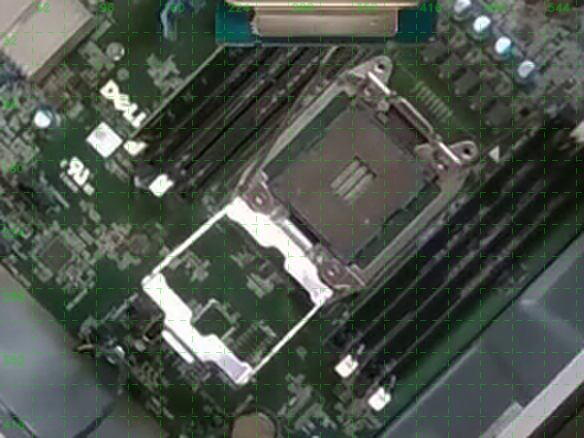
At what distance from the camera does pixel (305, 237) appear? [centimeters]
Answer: 34.8 centimetres
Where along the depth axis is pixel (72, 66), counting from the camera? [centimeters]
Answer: 36.8 centimetres
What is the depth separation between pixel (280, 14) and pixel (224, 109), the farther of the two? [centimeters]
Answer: 19.3 centimetres
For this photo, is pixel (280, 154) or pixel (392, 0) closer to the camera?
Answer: pixel (392, 0)
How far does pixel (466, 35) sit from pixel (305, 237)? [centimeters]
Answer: 11.8 centimetres
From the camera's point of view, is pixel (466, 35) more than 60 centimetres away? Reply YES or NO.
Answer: NO
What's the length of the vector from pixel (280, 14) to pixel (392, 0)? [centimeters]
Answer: 2.5 centimetres
